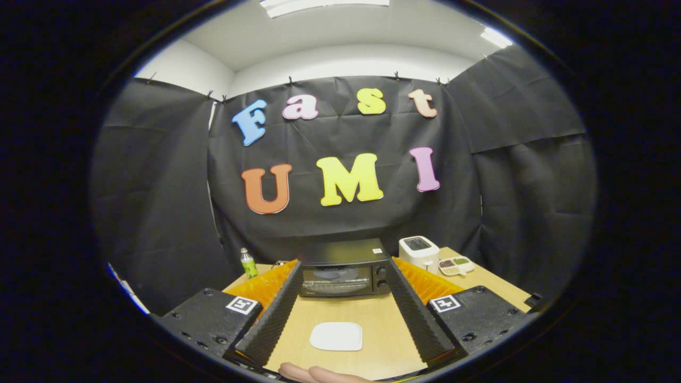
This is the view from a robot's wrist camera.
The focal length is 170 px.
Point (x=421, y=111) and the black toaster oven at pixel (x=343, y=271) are 120.5 centimetres apart.
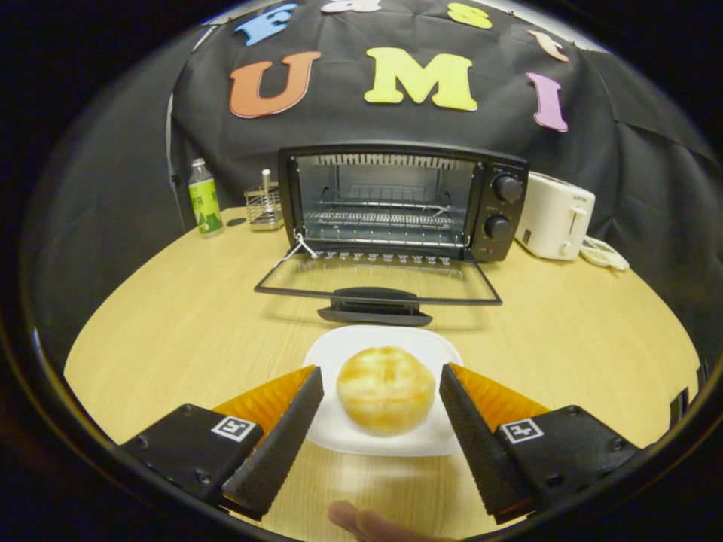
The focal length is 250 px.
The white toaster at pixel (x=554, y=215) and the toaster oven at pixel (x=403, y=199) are 31.0 centimetres apart.
